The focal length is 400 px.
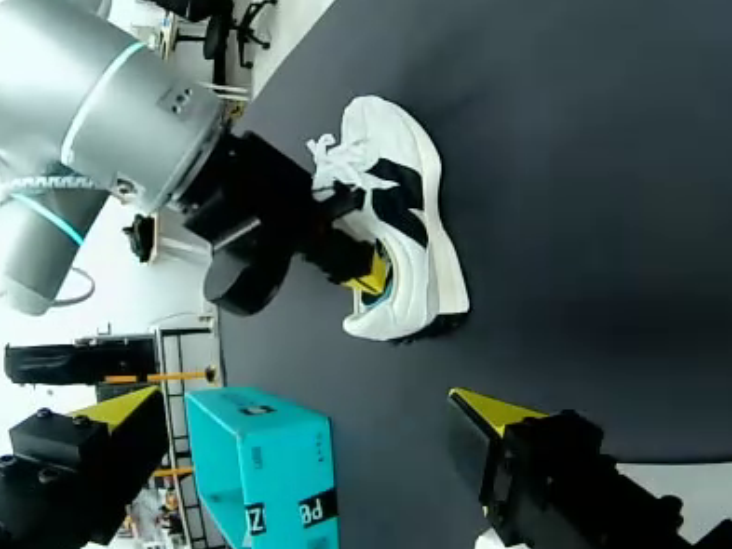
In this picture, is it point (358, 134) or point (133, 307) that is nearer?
point (358, 134)

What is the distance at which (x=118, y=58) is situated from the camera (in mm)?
170

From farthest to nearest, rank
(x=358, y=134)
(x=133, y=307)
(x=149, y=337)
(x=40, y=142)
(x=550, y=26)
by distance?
1. (x=133, y=307)
2. (x=149, y=337)
3. (x=358, y=134)
4. (x=550, y=26)
5. (x=40, y=142)

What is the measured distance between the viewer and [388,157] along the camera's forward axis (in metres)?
0.40

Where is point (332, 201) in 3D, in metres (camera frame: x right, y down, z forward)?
(-0.023, -0.050, 0.268)

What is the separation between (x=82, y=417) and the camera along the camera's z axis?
0.213ft

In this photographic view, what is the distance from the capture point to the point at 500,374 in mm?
359

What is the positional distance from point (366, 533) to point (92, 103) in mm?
637

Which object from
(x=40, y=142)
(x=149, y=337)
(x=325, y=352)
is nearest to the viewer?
(x=40, y=142)

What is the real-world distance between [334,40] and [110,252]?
3.00 metres

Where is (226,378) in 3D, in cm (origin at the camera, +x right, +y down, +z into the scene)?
(-39.3, 30.6, 105.4)

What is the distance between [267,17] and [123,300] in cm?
267.9

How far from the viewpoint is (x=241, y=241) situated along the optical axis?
242 mm

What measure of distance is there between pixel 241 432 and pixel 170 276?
2.94 m

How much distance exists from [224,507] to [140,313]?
2.62 m

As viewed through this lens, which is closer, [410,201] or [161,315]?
[410,201]

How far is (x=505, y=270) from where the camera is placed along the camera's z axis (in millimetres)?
355

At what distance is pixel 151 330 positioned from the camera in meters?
2.90

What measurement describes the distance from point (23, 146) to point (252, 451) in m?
0.49

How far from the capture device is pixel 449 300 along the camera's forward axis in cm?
38.6

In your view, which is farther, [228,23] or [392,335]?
[228,23]

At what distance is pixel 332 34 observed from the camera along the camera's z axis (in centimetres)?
57.2

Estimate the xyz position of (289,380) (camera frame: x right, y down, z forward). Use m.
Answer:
(-0.141, 0.204, 0.721)
